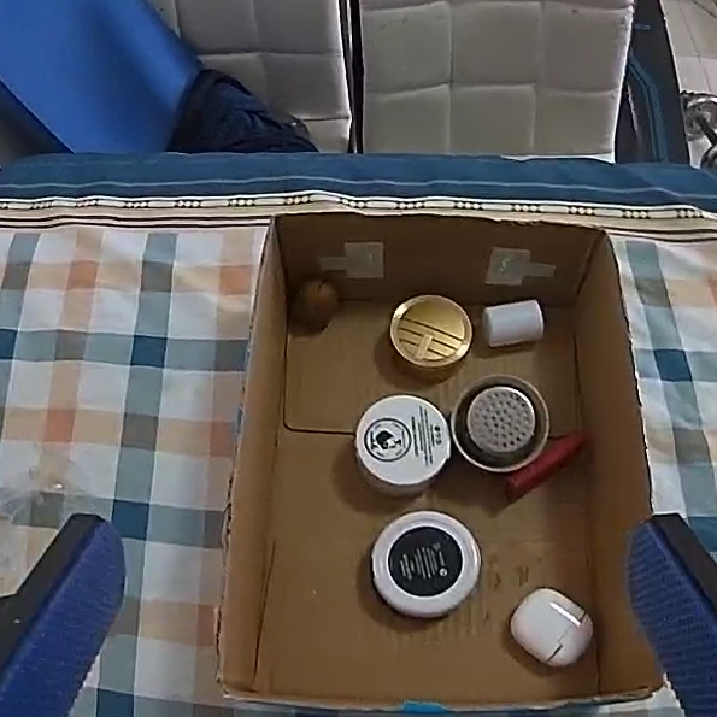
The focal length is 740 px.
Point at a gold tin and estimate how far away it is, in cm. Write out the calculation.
Location: (429, 335)
Edges: (388, 332), (472, 332)
Size in pixels = 472 - 388 = 84 px
True size ≈ 6.8 cm
Distance from the camera = focal length × true size / size in pixels = 740 × 6.8 / 84 = 59.9 cm
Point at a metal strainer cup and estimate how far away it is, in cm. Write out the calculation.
Location: (499, 422)
Edges: (453, 426), (550, 426)
Size in pixels = 550 - 453 = 97 px
True size ≈ 7.3 cm
Distance from the camera = focal length × true size / size in pixels = 740 × 7.3 / 97 = 55.7 cm
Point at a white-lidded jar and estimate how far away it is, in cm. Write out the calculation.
Location: (405, 444)
Edges: (354, 444), (452, 444)
Size in pixels = 452 - 354 = 98 px
True size ≈ 7.1 cm
Distance from the camera = focal length × true size / size in pixels = 740 × 7.1 / 98 = 53.6 cm
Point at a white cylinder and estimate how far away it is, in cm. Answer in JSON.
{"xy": [513, 323], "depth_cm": 59.8}
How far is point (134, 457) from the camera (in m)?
0.578
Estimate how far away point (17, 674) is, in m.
0.079
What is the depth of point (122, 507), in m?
0.555
